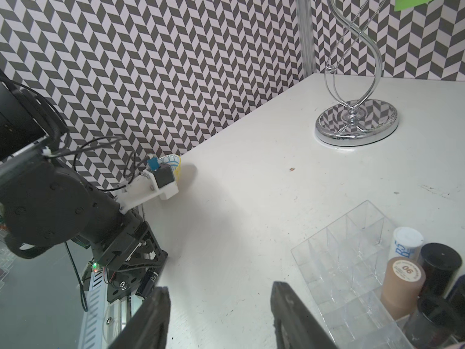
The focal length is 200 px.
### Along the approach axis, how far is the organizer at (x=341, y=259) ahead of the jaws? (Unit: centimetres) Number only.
12.9

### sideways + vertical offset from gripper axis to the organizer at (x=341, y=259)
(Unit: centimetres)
right 16.9; down 12.0

